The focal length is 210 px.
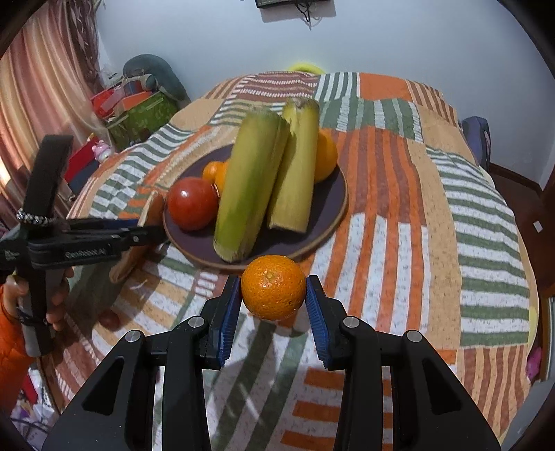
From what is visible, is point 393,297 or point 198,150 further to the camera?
point 198,150

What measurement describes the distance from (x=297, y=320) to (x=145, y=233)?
0.155 metres

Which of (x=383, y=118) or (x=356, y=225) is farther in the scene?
(x=383, y=118)

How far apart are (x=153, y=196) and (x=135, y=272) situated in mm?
82

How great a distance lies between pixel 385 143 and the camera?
255 millimetres

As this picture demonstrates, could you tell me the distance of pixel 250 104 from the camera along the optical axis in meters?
0.408

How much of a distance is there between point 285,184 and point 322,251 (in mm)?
60

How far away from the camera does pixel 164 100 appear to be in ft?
4.087

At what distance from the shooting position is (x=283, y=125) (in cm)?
13.3

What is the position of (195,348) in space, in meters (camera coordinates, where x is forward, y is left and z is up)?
(0.065, 0.027, -0.043)

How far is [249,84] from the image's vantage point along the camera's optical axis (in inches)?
17.61

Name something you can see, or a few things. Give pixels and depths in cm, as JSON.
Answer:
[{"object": "dark purple plate", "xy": [330, 215], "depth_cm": 18.2}, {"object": "red tomato", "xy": [193, 203], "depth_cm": 17.6}, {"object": "small orange", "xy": [272, 286], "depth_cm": 10.3}]

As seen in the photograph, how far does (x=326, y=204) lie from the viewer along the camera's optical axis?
196mm

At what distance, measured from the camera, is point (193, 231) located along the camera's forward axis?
0.199 meters

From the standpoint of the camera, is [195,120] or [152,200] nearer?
[152,200]

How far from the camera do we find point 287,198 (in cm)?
15.8

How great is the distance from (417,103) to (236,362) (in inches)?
19.25

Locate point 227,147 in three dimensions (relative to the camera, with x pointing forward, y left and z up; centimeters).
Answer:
(27.3, 5.9, 11.1)
